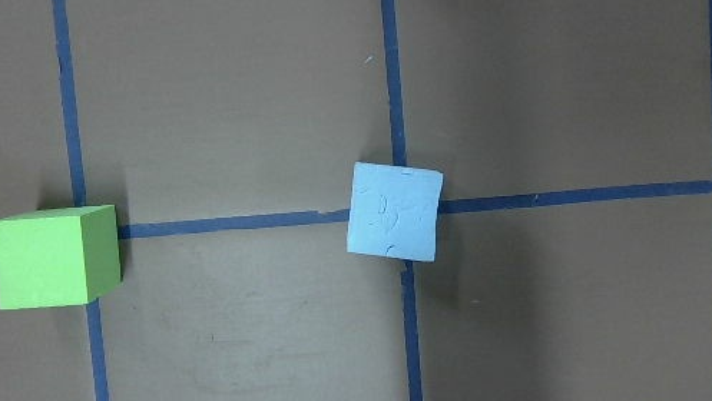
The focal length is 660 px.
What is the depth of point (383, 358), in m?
0.524
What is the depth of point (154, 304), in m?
0.522
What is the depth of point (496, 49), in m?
0.505
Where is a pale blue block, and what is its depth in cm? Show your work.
Location: (393, 198)
Opposite edges: (389, 257), (399, 167)
Apparent size = √((399 - 389)² + (257 - 167)²) = 91 px
Physical size ≈ 6.3 cm
Depth = focal length · physical size / apparent size = 660 · 6.3 / 91 = 45.7 cm
